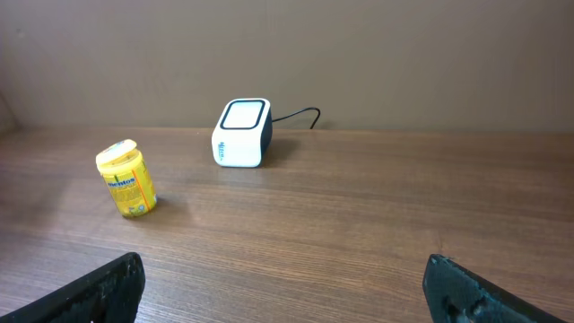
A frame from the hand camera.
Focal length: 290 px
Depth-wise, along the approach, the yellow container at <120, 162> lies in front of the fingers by 27.3 cm.
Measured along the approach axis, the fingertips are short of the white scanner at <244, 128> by 41.0 cm.
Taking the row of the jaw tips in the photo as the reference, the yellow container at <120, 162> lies above it.
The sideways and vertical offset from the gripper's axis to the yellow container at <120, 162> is 21.8 cm to the left and 9.0 cm down.
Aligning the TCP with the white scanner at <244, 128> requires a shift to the left.
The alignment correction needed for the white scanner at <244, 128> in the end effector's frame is 7.2 cm to the left and 8.9 cm down.
